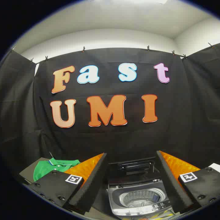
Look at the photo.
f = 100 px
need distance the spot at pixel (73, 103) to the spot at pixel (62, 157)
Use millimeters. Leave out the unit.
786
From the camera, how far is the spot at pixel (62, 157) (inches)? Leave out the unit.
41.2
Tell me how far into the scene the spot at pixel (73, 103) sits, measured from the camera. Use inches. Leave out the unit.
39.7
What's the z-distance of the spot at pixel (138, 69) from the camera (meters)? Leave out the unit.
1.014
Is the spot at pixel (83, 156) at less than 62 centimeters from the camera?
no
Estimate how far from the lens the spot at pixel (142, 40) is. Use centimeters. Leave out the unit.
139.6
